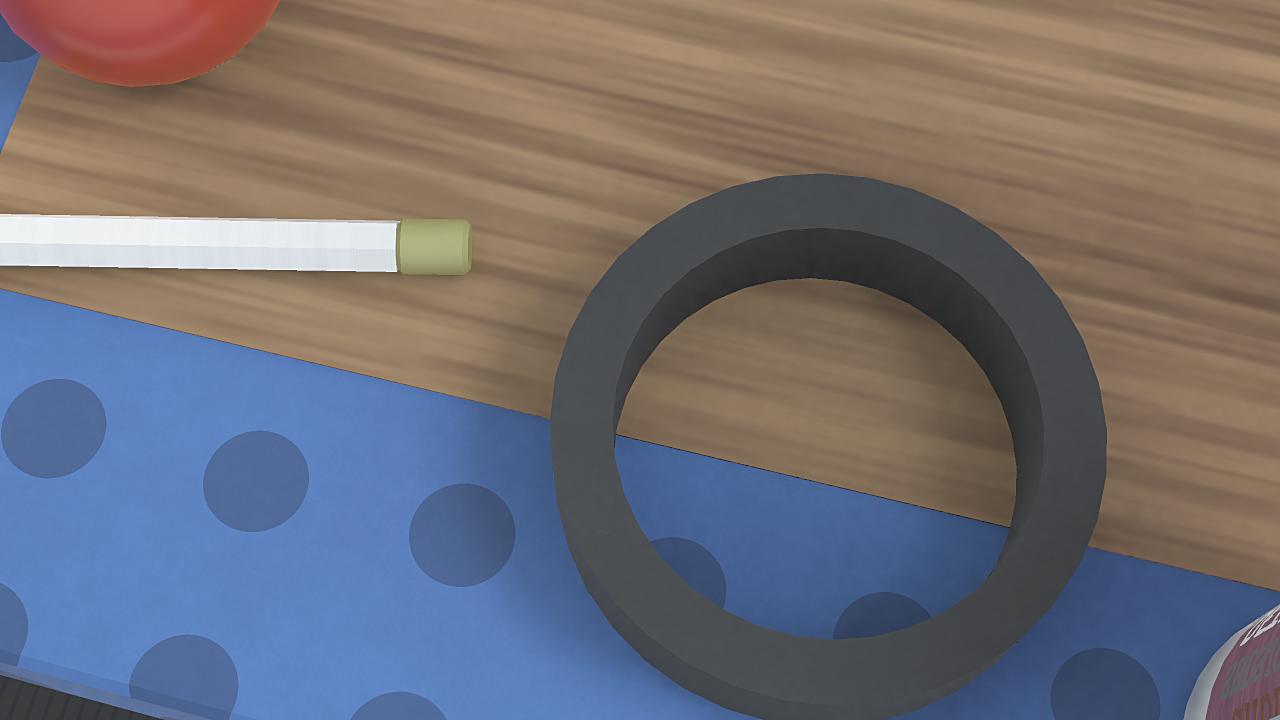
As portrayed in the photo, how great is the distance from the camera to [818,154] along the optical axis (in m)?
0.36

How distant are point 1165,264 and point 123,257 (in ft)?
0.66

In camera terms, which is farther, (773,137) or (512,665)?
(773,137)

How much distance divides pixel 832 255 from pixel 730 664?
0.08 meters

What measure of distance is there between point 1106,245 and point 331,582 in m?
0.16

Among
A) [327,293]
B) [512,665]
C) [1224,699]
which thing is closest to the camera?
[1224,699]

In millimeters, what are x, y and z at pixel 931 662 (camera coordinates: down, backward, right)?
(51, -305, 49)

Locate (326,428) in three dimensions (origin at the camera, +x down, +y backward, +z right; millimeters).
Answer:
(13, -344, -59)

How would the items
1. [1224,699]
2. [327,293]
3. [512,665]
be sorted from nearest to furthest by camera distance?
[1224,699], [512,665], [327,293]

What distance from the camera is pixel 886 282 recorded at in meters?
0.35

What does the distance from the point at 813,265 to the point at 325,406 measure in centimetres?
9.7

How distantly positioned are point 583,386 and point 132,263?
94mm

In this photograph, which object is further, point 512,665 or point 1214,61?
point 1214,61

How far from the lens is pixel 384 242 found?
345mm

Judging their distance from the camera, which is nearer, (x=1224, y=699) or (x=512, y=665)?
(x=1224, y=699)

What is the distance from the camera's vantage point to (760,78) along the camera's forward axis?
369 mm

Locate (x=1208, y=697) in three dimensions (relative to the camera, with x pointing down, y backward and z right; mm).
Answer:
(58, -313, 98)

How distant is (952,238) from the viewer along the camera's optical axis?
331 millimetres

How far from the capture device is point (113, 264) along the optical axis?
0.35 meters

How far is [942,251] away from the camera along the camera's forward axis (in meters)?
0.33

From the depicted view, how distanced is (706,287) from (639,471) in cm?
3.7

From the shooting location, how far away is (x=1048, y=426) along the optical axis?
0.32 m

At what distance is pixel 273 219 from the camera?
13.79 inches
